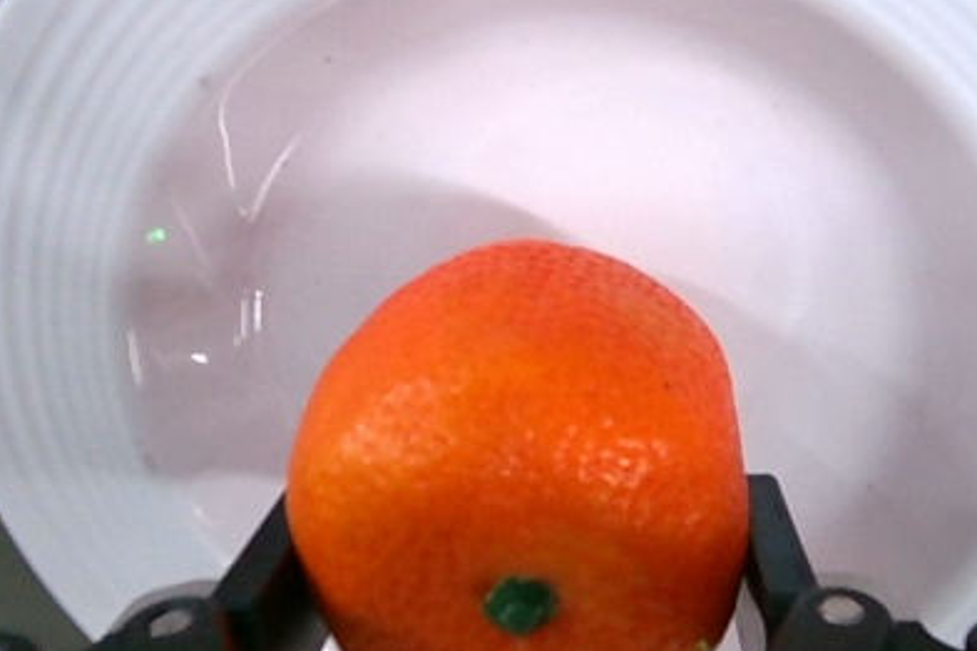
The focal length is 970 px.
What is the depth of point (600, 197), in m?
0.172
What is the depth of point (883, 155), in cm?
16.0
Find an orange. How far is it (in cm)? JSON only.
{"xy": [520, 495], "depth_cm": 11.7}
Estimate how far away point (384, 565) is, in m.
0.120
